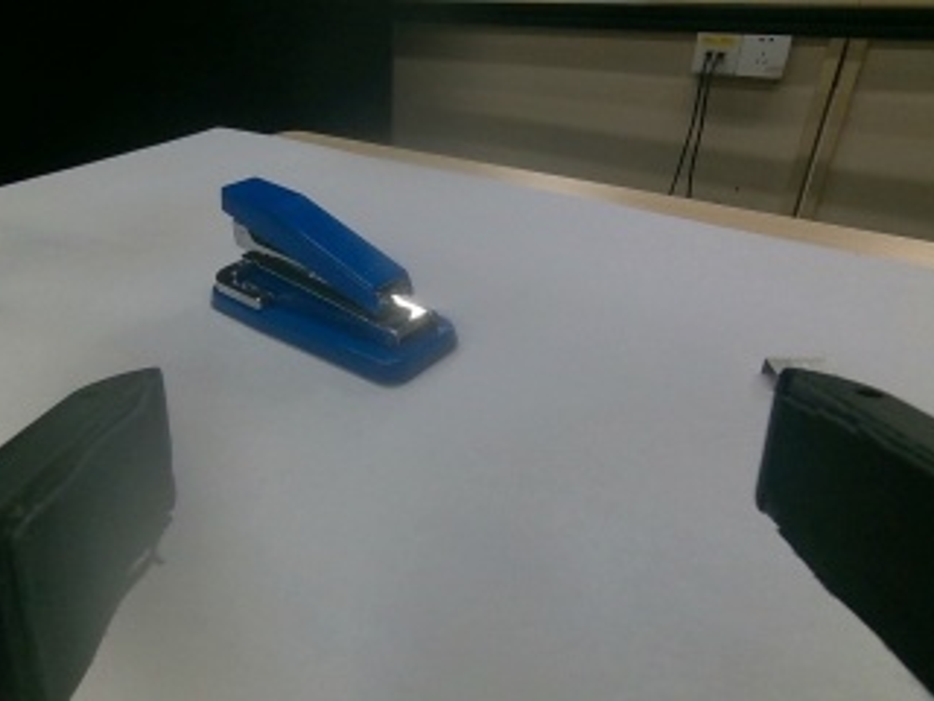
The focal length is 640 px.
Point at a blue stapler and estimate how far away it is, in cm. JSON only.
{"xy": [313, 287], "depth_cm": 29.7}
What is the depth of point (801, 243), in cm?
37.4
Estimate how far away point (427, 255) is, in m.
0.383
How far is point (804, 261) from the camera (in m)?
0.354
